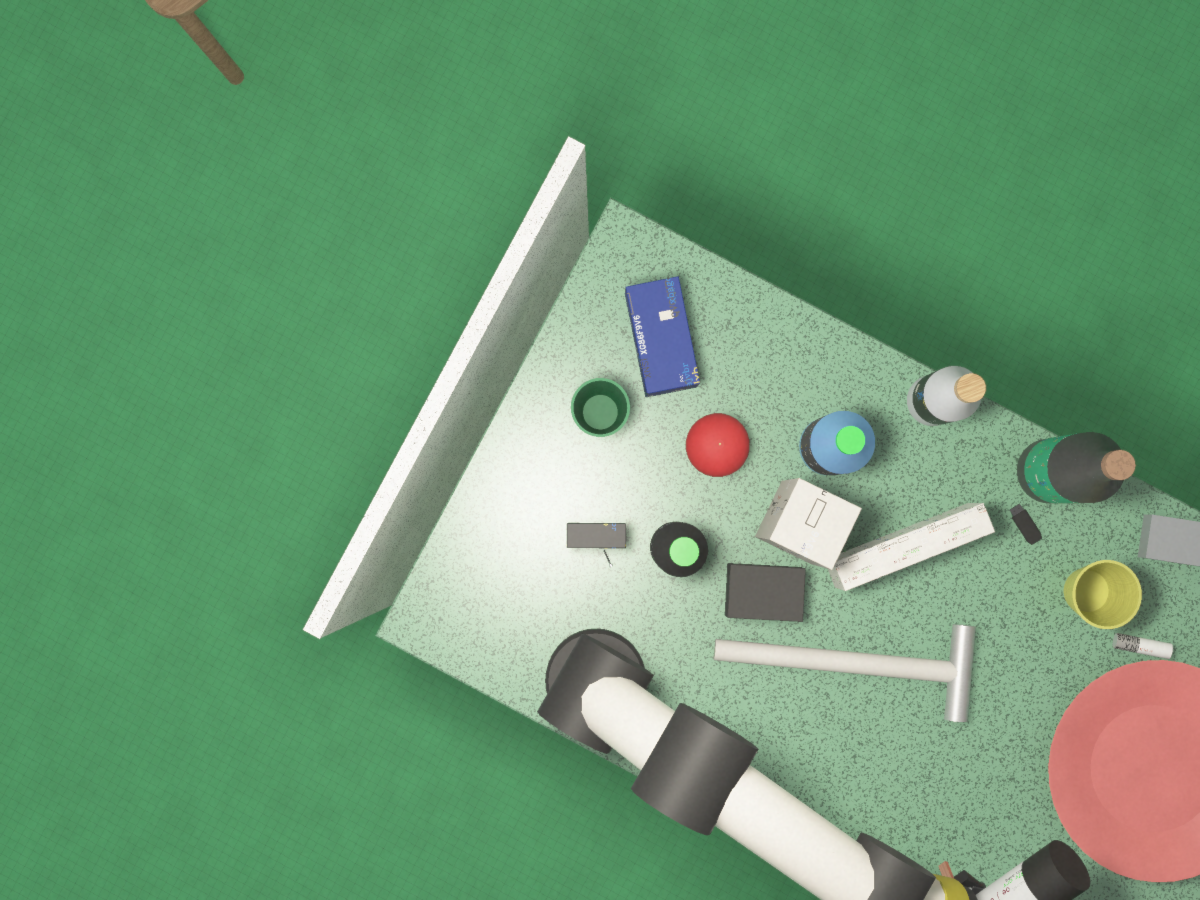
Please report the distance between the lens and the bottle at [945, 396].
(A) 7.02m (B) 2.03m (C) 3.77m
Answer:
(B)
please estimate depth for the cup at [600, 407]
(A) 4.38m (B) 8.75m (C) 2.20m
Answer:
(C)
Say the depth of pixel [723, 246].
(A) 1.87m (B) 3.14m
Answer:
(B)
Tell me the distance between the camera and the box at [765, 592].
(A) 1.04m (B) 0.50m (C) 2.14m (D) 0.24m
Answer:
(C)
